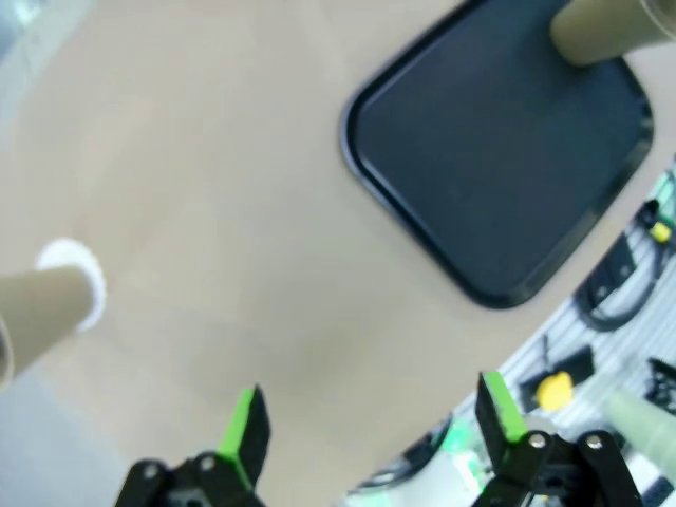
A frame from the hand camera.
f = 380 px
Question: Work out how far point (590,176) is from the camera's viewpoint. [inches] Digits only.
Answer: 13.8

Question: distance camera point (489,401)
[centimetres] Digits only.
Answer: 11.7

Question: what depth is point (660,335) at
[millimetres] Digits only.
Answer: 559

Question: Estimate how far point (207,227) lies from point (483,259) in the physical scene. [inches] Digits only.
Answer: 10.5

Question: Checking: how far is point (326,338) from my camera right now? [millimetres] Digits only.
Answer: 372

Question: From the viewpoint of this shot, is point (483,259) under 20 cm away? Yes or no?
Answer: no

